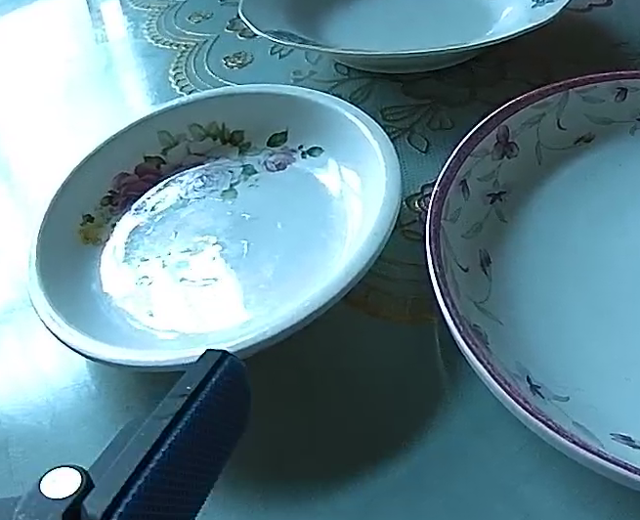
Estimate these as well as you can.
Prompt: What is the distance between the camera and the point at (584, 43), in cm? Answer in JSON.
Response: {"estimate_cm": 32.6}

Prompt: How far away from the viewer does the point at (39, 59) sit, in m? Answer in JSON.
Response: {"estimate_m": 0.434}

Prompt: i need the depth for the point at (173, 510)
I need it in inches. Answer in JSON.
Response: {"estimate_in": 3.5}

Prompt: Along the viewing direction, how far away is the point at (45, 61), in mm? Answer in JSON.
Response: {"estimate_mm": 430}

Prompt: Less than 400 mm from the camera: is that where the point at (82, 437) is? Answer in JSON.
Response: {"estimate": true}

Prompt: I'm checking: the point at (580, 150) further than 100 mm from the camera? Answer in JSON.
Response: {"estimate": true}

